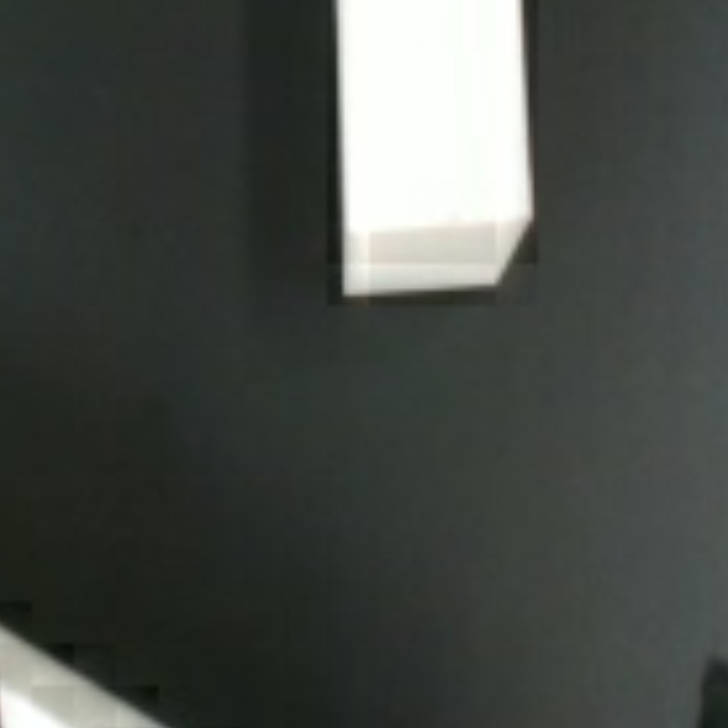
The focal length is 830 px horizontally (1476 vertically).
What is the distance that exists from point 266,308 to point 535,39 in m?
0.063

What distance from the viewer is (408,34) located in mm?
140

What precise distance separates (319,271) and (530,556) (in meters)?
0.051

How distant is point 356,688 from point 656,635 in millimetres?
56

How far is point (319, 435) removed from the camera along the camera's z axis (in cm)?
16.3

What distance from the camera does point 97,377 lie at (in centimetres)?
16.2

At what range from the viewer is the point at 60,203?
16.5 cm

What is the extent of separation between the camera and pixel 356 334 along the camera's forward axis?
0.541 ft

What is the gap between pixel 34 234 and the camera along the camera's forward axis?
0.164m

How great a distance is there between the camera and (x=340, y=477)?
162mm

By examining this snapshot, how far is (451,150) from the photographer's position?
0.138 m

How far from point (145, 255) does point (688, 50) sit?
0.112m

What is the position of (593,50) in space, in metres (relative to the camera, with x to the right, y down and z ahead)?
(0.046, -0.036, 0.172)

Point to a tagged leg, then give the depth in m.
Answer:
[440, 7], 0.140 m

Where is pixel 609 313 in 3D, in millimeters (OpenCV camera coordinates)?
(48, -6, 167)
